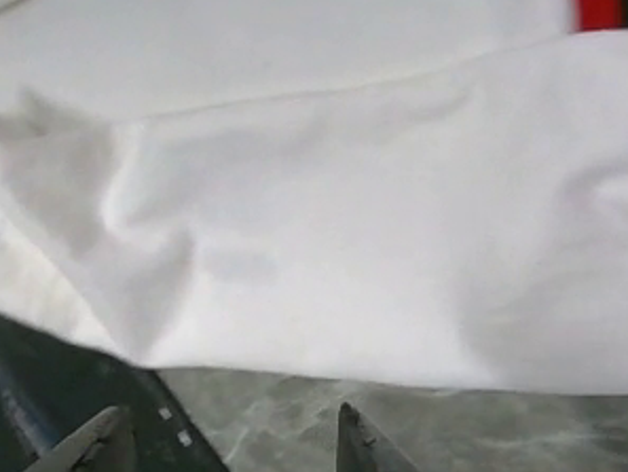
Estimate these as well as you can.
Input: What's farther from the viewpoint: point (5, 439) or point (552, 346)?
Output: point (5, 439)
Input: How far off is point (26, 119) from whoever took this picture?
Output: 28.4cm
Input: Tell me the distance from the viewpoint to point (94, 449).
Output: 11.3cm
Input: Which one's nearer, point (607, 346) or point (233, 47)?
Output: point (607, 346)
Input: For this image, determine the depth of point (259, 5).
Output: 22.6cm
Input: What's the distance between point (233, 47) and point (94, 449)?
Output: 14.5cm
